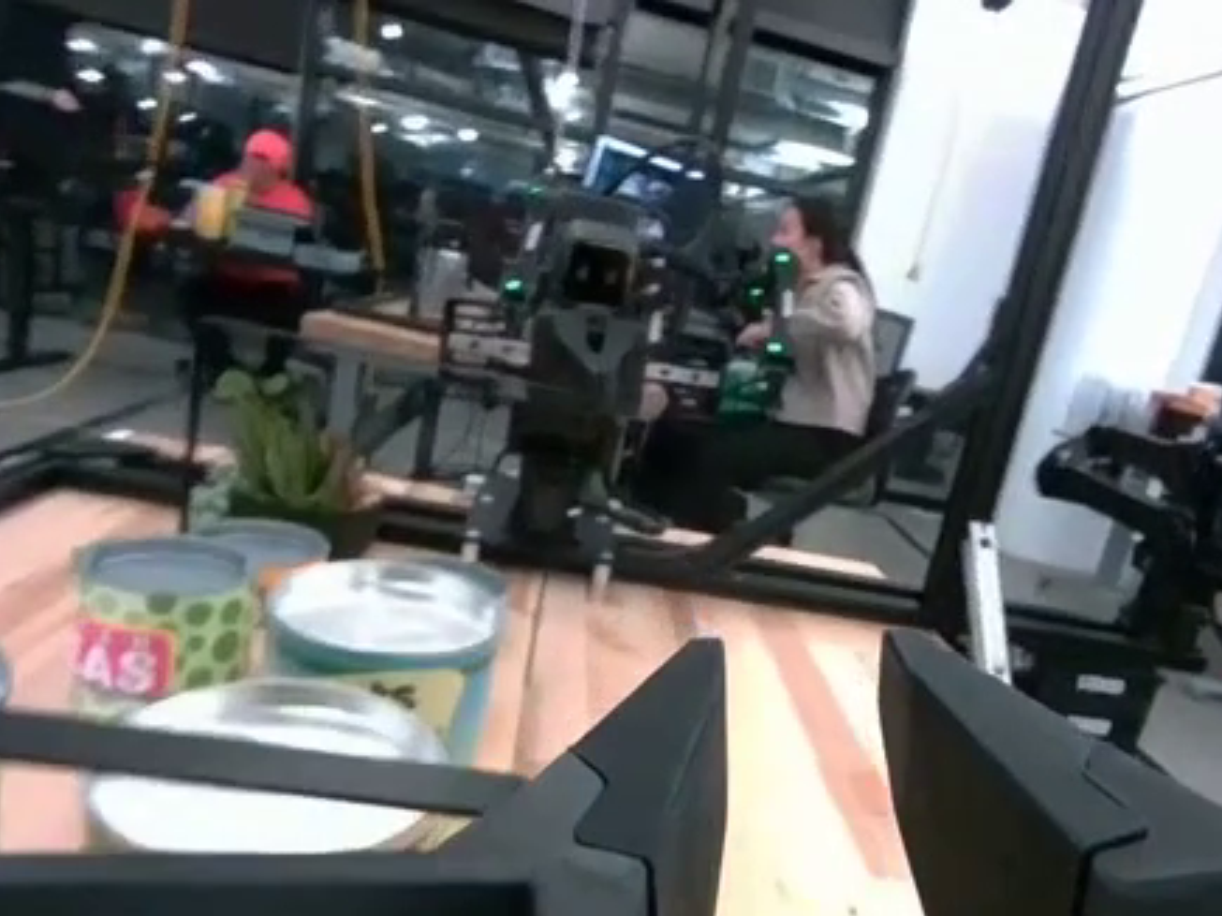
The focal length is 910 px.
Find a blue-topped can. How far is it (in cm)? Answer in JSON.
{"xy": [386, 622], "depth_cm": 26.5}
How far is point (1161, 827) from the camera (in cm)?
6.1
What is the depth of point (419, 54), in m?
3.734
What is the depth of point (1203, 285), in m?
4.200
